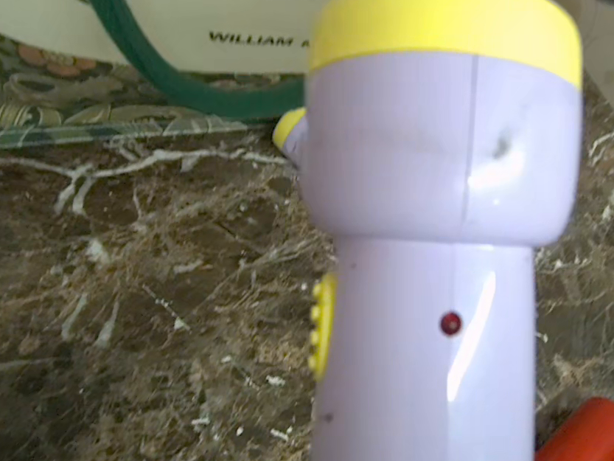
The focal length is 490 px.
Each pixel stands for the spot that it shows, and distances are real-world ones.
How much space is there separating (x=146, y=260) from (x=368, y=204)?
25.8cm

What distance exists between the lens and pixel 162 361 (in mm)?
281

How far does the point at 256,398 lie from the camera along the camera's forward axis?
0.282 meters

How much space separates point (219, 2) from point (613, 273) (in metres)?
0.371

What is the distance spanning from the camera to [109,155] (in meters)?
0.329

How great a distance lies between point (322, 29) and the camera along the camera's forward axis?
2.86 inches

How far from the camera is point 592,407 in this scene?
0.298 metres

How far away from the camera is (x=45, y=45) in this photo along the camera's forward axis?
0.250m

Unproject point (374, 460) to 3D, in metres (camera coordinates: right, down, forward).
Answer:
(0.009, 0.028, 0.065)

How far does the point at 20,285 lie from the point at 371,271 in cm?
26.4

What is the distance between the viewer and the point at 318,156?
71 millimetres

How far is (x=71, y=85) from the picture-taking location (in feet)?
0.936

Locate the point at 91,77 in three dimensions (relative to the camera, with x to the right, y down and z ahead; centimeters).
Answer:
(-10.4, -7.3, 27.6)

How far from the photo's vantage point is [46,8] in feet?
0.744

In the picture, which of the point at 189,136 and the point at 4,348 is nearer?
the point at 4,348

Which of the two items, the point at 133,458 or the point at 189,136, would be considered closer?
the point at 133,458

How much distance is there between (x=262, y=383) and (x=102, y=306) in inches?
3.59

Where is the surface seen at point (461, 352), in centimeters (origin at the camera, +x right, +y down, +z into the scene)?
(2.1, 1.5, 6.2)

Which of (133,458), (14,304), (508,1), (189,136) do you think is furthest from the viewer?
(189,136)

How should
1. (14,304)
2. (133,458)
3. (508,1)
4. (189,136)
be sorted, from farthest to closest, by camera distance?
(189,136) > (14,304) > (133,458) > (508,1)

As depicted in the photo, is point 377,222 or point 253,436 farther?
point 253,436

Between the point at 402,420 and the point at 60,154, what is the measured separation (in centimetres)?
30.6

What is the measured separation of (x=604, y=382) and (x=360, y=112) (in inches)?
14.52
